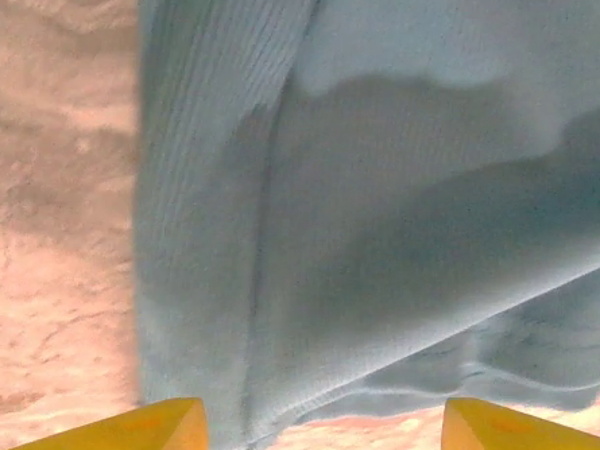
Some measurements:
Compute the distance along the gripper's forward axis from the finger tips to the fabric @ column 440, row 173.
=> About 4.5 centimetres along the axis.
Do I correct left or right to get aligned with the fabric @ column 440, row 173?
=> For the fabric @ column 440, row 173, it's right.
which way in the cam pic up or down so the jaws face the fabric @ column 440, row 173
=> The gripper should go up.
